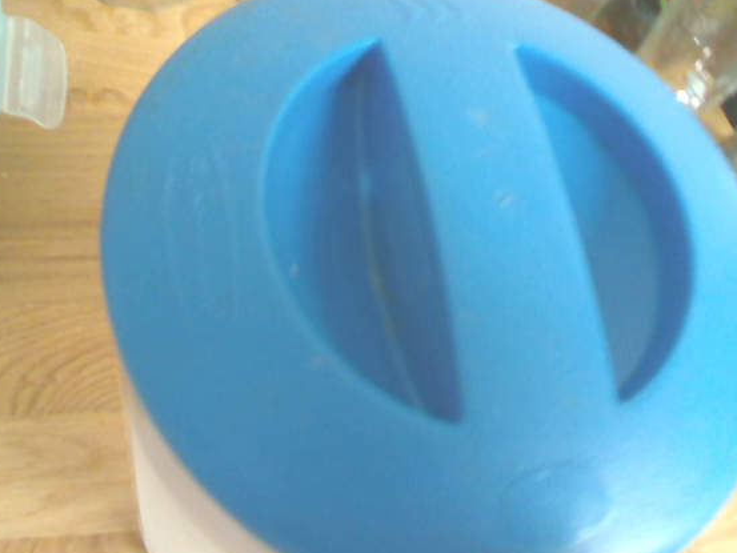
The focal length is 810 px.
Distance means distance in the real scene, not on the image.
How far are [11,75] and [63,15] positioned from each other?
100 mm

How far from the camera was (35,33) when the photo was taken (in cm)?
35.8

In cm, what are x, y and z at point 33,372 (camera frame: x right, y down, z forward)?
(-14.4, 4.1, 35.0)

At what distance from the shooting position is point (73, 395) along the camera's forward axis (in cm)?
35.1

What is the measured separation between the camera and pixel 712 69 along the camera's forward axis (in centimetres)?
42.5

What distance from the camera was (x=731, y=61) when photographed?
413mm

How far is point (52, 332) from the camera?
359mm

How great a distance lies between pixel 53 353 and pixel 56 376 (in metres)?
0.010

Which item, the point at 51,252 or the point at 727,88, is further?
the point at 727,88

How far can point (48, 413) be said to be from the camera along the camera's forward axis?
34.5 centimetres

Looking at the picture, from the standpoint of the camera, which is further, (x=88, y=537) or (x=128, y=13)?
(x=128, y=13)

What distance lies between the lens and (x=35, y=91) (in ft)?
1.136

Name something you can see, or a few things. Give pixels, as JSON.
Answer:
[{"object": "blue lid", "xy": [431, 273]}]

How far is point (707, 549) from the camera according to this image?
1.334 ft

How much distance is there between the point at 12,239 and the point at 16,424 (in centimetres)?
8.6

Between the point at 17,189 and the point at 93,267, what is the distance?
5.2cm

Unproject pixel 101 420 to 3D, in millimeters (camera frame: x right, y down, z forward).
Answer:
(-115, 62, 350)
